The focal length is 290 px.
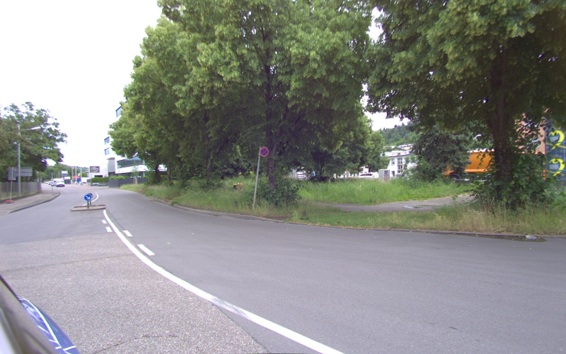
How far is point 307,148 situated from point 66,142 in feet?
178

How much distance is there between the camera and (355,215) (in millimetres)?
12197

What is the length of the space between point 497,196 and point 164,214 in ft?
49.8

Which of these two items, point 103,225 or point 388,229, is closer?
point 388,229

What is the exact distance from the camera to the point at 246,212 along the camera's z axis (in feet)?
44.4

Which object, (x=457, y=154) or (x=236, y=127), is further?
(x=457, y=154)

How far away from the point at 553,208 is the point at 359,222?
552cm

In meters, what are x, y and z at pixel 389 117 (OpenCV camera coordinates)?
(5.13, -2.64, 13.63)

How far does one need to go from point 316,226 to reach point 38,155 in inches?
2054

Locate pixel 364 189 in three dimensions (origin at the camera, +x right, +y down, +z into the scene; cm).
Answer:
(601, 90, 2051)

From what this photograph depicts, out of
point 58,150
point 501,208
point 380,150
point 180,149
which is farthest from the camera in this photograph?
point 380,150

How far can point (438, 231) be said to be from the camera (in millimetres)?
8408

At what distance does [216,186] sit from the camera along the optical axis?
21.0m

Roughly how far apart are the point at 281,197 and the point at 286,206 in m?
0.63

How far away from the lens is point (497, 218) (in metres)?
8.27

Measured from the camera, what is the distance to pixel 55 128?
51.7 meters

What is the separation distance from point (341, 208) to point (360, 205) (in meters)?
1.91

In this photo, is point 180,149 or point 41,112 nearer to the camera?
point 180,149

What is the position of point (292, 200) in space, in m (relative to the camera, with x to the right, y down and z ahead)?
(0.69, 1.14, 14.34)

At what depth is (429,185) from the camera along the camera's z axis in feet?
72.9

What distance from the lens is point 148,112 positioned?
18.0 metres

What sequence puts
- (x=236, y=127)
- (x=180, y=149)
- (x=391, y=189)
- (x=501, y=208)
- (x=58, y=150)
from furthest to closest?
(x=58, y=150) → (x=180, y=149) → (x=391, y=189) → (x=236, y=127) → (x=501, y=208)

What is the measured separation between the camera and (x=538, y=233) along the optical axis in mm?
7693
